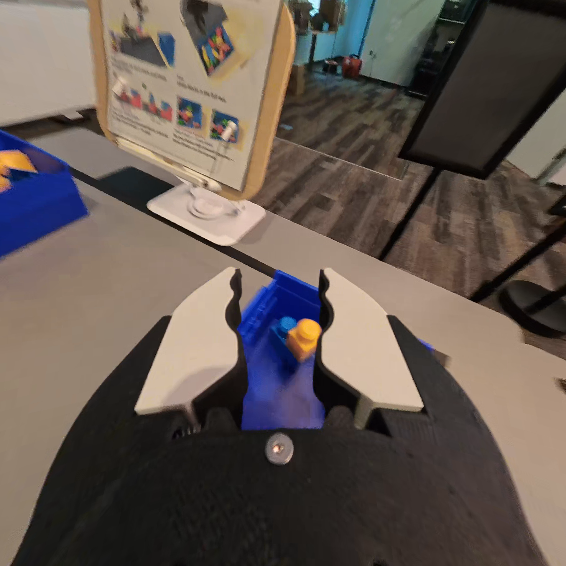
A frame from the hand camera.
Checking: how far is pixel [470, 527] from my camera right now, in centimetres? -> Approx. 4.0 centimetres.
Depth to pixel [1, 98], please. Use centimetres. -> Approx. 194.9 centimetres.
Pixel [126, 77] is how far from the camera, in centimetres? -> Approx. 37.1 centimetres.
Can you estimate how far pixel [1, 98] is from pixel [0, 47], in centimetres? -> Approx. 35.5 centimetres.
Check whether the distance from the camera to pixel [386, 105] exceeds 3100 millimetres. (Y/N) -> Y.
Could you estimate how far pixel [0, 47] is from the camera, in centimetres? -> Approx. 184.7 centimetres.
